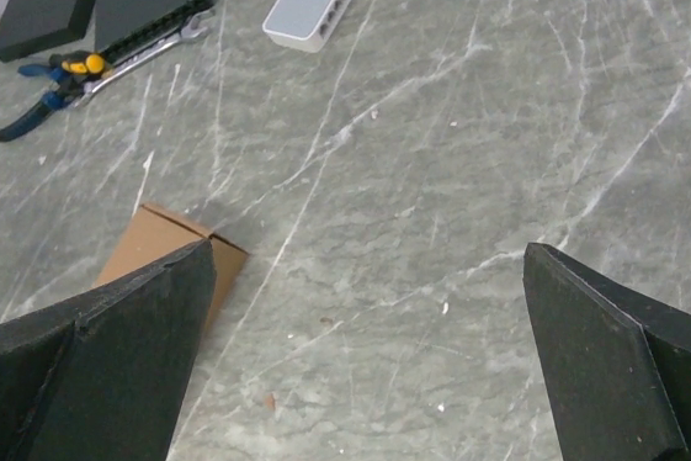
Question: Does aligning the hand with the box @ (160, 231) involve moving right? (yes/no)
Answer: No

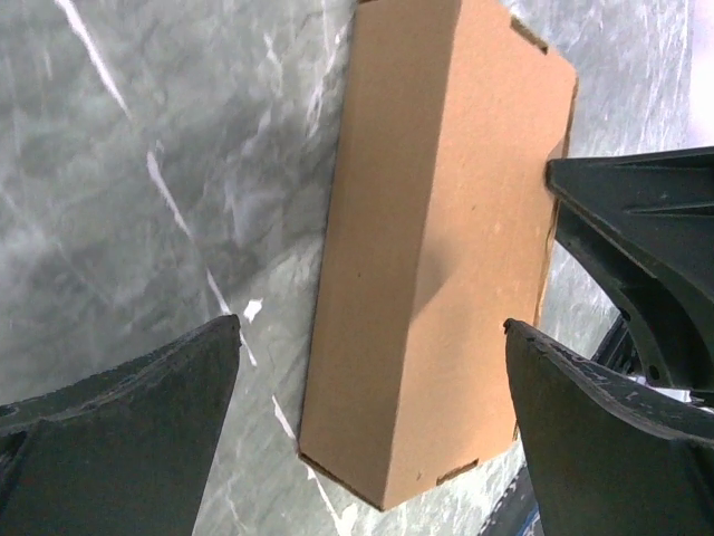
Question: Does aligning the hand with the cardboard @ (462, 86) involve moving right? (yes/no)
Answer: Yes

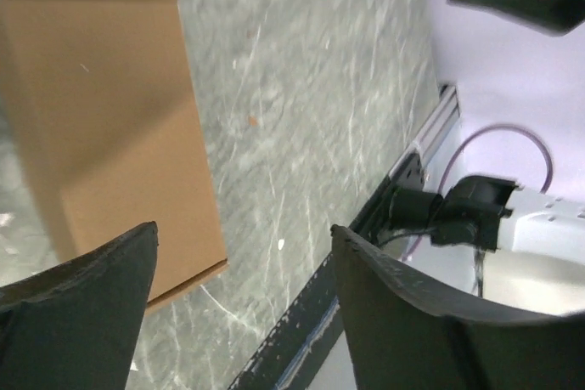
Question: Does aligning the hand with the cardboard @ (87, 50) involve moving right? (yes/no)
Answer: No

